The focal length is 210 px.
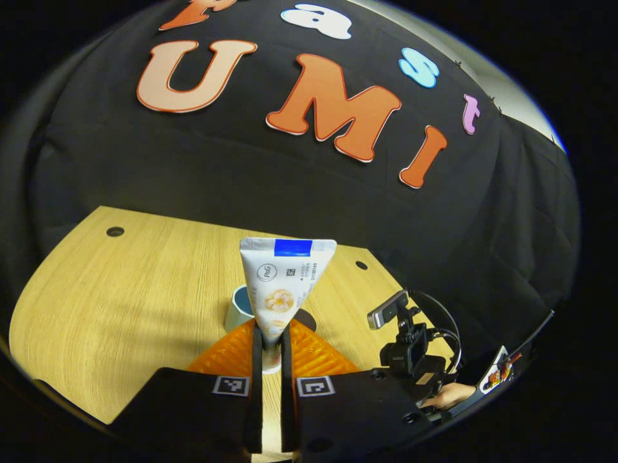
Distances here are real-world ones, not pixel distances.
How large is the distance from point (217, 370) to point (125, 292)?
41.1cm

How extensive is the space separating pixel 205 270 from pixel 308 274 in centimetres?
47.6

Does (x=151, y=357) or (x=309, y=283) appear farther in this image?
(x=151, y=357)

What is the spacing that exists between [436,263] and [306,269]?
58.48 inches

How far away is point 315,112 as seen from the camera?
21.72 inches

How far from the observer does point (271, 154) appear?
597mm

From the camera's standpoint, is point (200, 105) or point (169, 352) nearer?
point (169, 352)

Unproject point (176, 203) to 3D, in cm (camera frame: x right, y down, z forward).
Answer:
(-44.1, -11.3, 58.5)

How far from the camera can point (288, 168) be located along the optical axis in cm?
64.2

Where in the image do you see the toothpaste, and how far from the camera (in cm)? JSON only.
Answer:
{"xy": [286, 283], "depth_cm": 9.2}

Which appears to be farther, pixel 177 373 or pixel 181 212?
pixel 181 212

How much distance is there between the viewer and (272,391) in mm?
252

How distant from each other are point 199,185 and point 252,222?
24.0cm

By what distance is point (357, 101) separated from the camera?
0.556 m

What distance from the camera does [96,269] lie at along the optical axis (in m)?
0.279

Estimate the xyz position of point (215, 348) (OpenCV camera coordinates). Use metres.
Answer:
(-0.049, 0.074, 0.088)

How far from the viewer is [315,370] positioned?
0.259ft

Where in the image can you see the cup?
(239, 308)

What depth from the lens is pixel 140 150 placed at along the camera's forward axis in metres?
0.435
